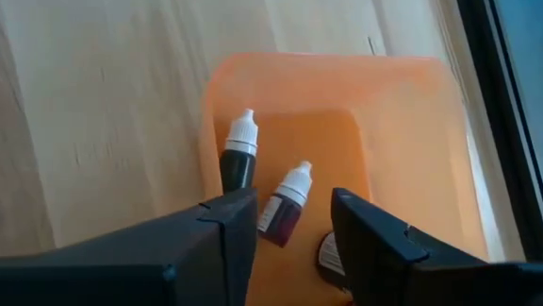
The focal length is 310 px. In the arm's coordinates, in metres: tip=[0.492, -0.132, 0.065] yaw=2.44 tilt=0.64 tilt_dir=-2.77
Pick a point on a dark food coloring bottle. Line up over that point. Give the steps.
Dark food coloring bottle: pixel (279, 217)
Going straight down, the gripper lands at: (248, 202)
Error right in the image ≈ 0.010 m
Error up in the image ≈ -0.007 m
Image right, in the arm's axes = (cos(yaw), sin(yaw)) = (cos(2.44), sin(2.44)) = (-0.764, 0.645)
Image up, in the arm's axes = (-sin(yaw), cos(yaw)) = (-0.645, -0.764)
Move = error right × image right + error up × image up = 0.010 × (-0.764, 0.645) + (-0.007) × (-0.645, -0.764) = (-0.003, 0.012) m
Target = tip + move = (0.492, -0.132) + (-0.003, 0.012) = (0.489, -0.120) m
Length of the move = √((-0.003)² + 0.012²) = 0.012 m
Lined up before the move (within 0.02 m)? 0.012 < 0.02, so yes
